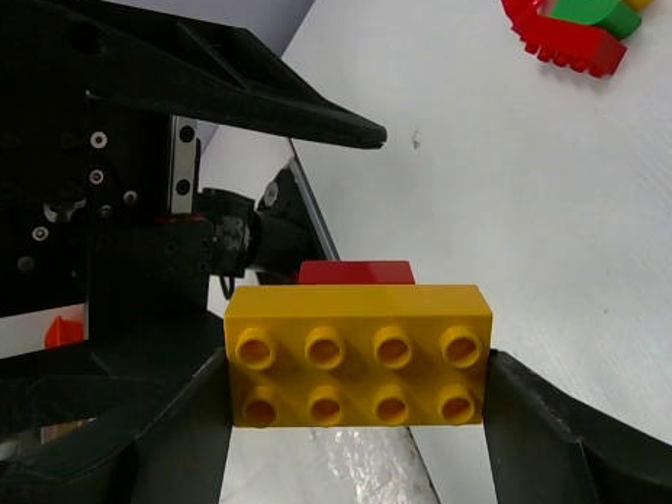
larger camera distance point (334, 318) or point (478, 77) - point (478, 77)
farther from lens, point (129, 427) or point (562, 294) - point (562, 294)
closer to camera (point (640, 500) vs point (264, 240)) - point (640, 500)
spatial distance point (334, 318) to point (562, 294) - 30 cm
